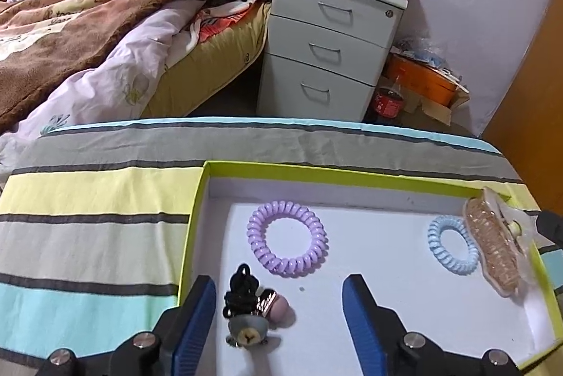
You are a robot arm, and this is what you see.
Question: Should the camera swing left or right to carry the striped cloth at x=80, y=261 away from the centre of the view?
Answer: right

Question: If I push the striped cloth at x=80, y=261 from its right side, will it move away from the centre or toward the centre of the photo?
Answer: away from the centre

